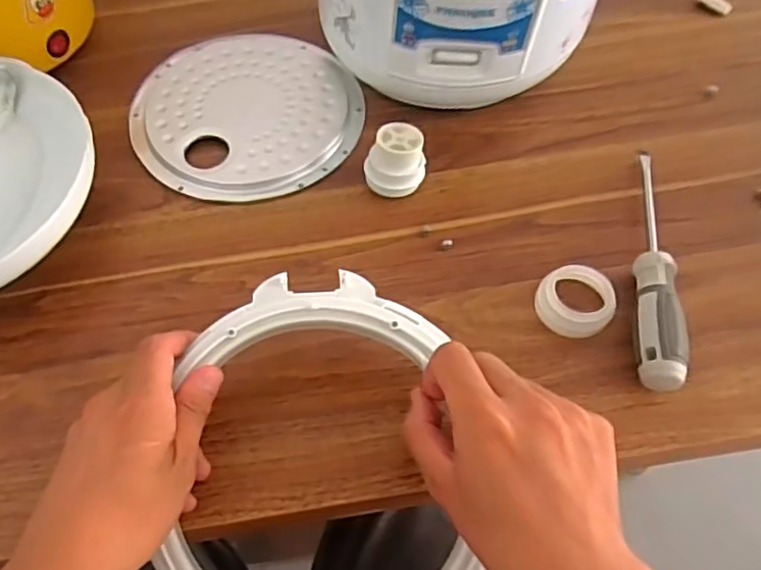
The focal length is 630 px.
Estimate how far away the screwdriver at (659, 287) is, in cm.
39.4
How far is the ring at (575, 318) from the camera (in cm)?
38.7
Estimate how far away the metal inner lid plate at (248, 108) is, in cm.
49.2
